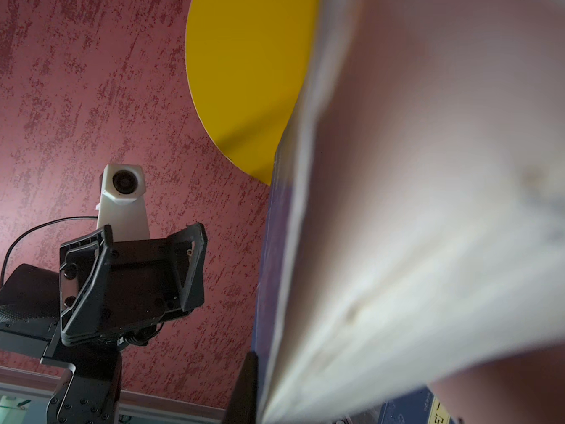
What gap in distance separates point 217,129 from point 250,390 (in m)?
0.201

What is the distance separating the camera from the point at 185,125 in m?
0.519

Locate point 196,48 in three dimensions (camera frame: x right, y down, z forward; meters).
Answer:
(-0.066, -0.117, 0.212)

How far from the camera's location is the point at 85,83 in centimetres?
45.2

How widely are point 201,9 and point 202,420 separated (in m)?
0.858

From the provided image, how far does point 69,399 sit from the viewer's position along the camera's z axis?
259 millimetres

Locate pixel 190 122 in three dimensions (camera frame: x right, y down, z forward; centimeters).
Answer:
(-17.4, -15.7, 52.0)

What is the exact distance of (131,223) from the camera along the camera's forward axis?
0.265 meters

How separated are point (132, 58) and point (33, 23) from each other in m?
0.141

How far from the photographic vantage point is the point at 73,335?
0.186 m

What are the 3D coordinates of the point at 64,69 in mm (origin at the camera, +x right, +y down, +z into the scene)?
(-354, -217, 437)

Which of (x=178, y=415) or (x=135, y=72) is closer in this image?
(x=135, y=72)

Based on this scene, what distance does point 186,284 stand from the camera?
0.237 metres

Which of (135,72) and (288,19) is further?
(135,72)

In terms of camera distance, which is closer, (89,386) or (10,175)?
(89,386)

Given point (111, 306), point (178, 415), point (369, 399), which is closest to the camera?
point (369, 399)

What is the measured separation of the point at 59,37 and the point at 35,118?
0.130 meters

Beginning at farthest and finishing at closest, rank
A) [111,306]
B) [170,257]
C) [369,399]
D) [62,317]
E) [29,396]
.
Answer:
[29,396], [170,257], [111,306], [62,317], [369,399]

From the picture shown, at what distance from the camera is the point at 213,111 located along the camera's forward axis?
23.2 cm

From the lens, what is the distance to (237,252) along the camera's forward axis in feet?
2.095

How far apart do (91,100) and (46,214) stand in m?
0.216

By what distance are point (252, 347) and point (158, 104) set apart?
19.30 inches

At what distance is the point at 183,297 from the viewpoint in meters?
0.244
